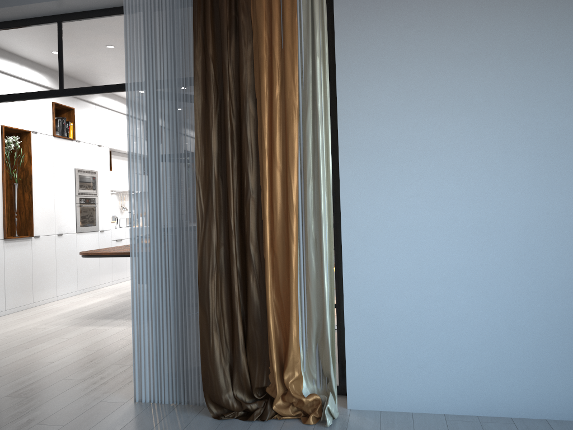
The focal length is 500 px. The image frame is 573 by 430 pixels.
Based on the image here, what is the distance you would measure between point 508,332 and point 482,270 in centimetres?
38

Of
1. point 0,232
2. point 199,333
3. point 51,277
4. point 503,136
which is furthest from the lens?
point 51,277

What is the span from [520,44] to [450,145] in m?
0.68

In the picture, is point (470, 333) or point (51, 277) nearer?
point (470, 333)

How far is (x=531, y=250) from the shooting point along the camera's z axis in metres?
2.78

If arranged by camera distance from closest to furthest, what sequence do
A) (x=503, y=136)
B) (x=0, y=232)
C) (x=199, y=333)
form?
(x=503, y=136)
(x=199, y=333)
(x=0, y=232)

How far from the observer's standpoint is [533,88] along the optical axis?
2.79 metres

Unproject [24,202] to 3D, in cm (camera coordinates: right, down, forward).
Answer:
(-355, 1, 674)

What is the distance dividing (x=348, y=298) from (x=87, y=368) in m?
2.31

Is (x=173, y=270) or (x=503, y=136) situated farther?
(x=173, y=270)

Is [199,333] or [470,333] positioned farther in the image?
[199,333]

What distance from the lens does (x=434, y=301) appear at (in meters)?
2.89

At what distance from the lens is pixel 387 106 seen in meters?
2.95

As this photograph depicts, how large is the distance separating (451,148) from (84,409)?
9.06 feet

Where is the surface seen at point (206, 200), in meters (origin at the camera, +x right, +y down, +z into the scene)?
(-0.48, -0.01, 2.99)

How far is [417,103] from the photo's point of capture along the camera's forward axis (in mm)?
2916

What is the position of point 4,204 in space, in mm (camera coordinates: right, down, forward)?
(-3546, 26, 6243)

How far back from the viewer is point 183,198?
3156 mm

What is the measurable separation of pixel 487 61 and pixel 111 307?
5.48m

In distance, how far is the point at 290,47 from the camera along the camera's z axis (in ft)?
9.79

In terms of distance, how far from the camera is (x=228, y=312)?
2997 mm

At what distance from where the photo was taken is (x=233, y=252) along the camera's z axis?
296 cm

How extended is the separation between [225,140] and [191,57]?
0.64 m
